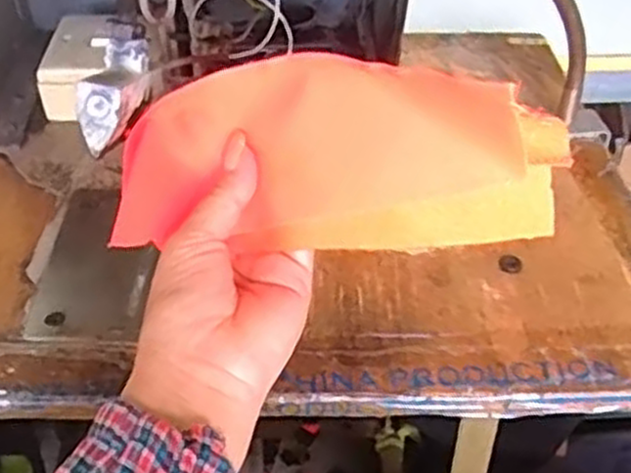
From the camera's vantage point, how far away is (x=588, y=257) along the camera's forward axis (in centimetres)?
48.2

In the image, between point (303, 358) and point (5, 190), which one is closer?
point (303, 358)

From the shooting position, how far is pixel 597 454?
115.5 cm

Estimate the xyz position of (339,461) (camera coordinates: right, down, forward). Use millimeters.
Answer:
(38, 350, 1217)

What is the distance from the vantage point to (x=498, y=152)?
31.8 cm

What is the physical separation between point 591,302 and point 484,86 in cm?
20.3

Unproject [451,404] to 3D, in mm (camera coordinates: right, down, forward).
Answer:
(70, 87, 406)

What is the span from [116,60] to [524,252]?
0.27m

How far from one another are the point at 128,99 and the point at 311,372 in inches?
6.71

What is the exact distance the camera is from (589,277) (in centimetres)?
47.0

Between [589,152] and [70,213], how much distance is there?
1.179 ft

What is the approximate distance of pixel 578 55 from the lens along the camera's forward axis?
53.3 centimetres

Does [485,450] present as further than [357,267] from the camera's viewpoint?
Yes

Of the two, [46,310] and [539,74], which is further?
[539,74]

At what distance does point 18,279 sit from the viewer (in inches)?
18.02

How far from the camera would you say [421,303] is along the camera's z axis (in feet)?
1.48

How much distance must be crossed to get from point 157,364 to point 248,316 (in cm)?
4.4

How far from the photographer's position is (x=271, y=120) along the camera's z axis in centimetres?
36.6

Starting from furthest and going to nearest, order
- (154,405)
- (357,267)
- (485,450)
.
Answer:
1. (485,450)
2. (357,267)
3. (154,405)

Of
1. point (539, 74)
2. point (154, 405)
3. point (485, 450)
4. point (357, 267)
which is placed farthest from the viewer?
point (539, 74)

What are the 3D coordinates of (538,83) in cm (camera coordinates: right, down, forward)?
(18.3, -12.5, 64.5)

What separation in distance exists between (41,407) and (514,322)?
10.15 inches

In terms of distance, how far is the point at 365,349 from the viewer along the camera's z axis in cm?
42.8
